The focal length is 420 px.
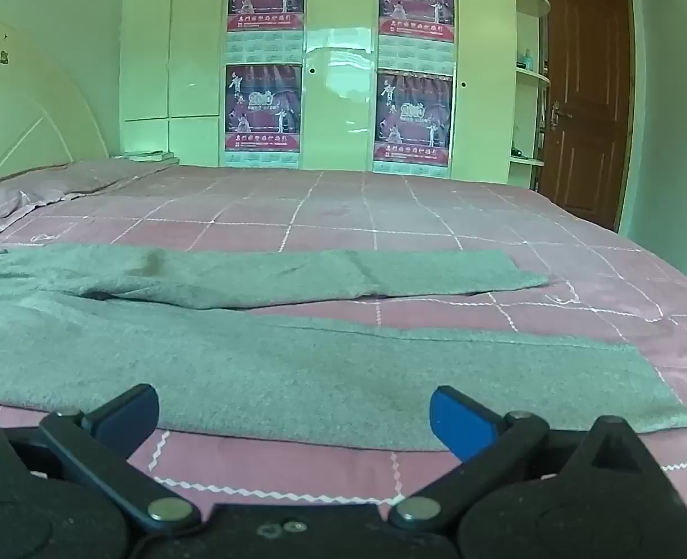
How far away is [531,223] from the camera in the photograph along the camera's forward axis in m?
0.908

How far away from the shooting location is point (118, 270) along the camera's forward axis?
0.496 m

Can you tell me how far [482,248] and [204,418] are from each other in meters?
0.593

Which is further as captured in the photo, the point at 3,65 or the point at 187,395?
the point at 3,65

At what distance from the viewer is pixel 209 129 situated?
6.585 ft

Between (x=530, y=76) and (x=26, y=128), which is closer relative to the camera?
(x=26, y=128)

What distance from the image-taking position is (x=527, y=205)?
1192 mm

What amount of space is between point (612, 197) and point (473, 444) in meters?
3.150

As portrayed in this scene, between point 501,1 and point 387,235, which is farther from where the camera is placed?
point 501,1

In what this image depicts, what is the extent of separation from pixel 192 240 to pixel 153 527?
0.684m

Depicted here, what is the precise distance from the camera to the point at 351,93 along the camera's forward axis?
1958 millimetres

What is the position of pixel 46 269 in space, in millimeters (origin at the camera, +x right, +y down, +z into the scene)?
(-406, -17, 481)

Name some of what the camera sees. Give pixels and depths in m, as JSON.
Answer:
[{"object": "pants", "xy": [249, 364], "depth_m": 0.323}]

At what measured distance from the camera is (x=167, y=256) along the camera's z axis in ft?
1.932

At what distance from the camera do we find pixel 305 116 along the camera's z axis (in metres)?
1.996

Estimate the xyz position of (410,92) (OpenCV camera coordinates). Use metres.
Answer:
(0.349, -0.925, 1.959)

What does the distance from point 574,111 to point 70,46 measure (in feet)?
9.353

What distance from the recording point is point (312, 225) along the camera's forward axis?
78.9 cm
